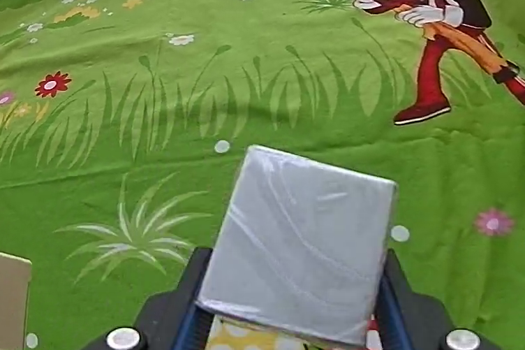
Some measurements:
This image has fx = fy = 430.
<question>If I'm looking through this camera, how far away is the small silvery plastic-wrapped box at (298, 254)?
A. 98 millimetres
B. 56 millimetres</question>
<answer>A</answer>
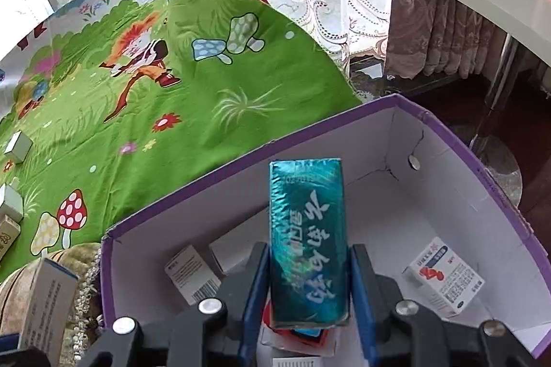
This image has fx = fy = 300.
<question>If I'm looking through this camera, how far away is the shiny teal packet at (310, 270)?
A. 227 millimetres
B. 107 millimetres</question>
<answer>B</answer>
